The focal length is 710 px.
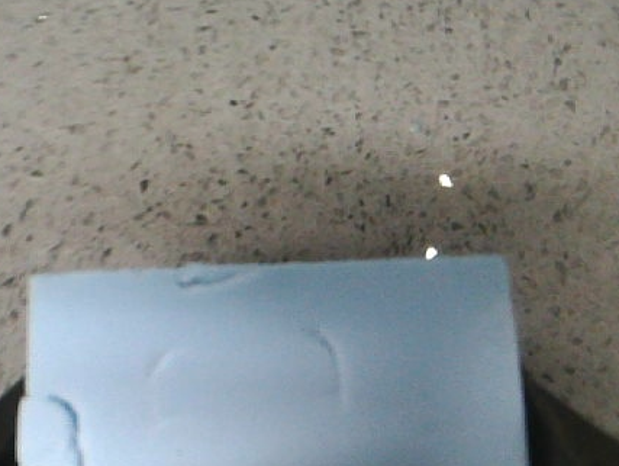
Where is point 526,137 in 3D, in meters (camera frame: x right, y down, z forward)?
(0.051, -0.023, 0.174)

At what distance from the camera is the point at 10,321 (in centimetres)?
15.7

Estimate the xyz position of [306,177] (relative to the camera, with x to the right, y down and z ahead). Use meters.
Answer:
(-0.001, -0.013, 0.169)

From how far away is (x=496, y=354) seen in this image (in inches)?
3.44

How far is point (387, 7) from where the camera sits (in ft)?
0.593

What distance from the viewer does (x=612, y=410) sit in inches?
6.26

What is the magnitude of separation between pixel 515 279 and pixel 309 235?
0.047m

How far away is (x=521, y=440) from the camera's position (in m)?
0.088

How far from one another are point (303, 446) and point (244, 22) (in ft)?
0.407

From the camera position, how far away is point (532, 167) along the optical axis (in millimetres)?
172

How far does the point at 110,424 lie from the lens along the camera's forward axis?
81 millimetres

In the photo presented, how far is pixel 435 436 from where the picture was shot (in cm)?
8.4

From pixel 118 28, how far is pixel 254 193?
0.185ft

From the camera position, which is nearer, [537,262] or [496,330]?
[496,330]

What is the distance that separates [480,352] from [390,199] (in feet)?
0.276

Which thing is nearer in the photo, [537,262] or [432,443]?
[432,443]

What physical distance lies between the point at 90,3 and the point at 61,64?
18 millimetres

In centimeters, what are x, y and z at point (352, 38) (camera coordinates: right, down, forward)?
(1.1, -4.9, 17.8)

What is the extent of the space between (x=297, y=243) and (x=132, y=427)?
0.288 ft

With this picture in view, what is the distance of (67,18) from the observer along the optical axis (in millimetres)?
176
